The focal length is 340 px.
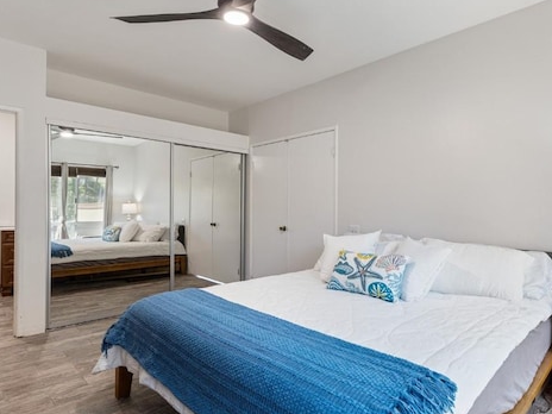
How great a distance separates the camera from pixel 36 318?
11.2 ft

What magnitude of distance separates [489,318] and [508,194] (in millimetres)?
1185

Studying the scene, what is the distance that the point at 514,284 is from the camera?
1.97 meters

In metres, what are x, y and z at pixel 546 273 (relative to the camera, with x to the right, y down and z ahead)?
(1.73, 0.42, 2.00)

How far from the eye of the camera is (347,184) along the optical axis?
3545mm

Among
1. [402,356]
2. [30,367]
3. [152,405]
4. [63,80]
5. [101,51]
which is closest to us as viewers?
[402,356]

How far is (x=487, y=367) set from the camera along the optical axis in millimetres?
1228

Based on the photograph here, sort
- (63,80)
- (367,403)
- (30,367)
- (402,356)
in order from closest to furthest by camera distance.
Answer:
(367,403), (402,356), (30,367), (63,80)

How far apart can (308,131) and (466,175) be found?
190 centimetres

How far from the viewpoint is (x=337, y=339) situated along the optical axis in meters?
1.45

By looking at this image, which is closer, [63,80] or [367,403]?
[367,403]

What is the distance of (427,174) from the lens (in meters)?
2.88

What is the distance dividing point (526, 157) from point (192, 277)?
153 inches

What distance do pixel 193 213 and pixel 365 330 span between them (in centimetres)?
344

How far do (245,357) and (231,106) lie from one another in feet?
14.1

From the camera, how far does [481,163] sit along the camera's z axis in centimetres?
254

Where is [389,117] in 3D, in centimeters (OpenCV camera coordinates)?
(109, -86, 318)

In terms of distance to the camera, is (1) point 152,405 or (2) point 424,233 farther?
(2) point 424,233

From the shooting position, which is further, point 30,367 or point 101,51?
point 101,51

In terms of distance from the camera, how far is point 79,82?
13.7 feet

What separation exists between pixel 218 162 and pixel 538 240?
3828 mm

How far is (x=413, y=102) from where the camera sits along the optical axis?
3.00 metres

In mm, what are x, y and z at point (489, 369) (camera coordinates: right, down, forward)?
(826, 627, 1226)
